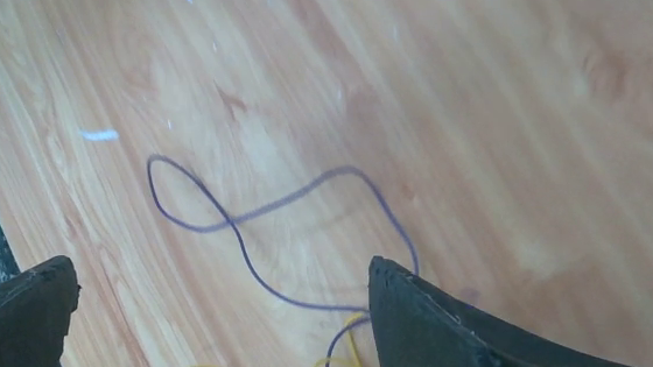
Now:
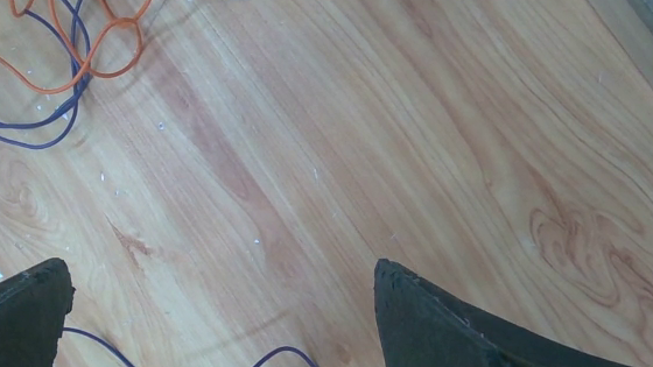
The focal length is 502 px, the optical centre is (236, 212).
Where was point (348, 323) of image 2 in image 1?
[414, 162]
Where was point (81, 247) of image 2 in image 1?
[188, 107]
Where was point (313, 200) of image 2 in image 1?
[391, 56]
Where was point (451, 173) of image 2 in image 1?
[514, 25]
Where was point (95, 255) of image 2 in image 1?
[199, 112]
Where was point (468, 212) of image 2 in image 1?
[527, 59]
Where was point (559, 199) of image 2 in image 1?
[611, 43]
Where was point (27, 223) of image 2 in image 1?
[145, 87]
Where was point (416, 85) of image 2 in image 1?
out of view
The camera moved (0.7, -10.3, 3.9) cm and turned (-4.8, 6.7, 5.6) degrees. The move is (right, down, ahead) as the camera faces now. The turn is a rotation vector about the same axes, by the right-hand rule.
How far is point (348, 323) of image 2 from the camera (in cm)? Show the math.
Match in image 1: (414, 162)
Lens distortion: small
Corrected for the turn = (414, 162) rotated by (4.8, -6.7, -5.6) degrees = (345, 107)
Parallax in y = 107 - 323 = -216 px
Pixels from centre = 107 - 212 = -105 px
Depth = (focal length · move down - pixels from centre · move ahead) / parallax = (502 · (-10.3) - (-105) · 3.9) / (-216) = (-5170.6 - (-409.5)) / (-216) = -4761.1 / (-216) = 22.0 cm
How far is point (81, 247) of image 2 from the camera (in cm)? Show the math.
Match in image 1: (188, 107)
Lens distortion: small
Corrected for the turn = (188, 107) rotated by (4.8, -6.7, -5.6) degrees = (114, 68)
Parallax in y = 68 - 247 = -179 px
Pixels from centre = 68 - 212 = -144 px
Depth = (focal length · move down - pixels from centre · move ahead) / parallax = (502 · (-10.3) - (-144) · 3.9) / (-179) = (-5170.6 - (-561.6)) / (-179) = -4609 / (-179) = 25.7 cm
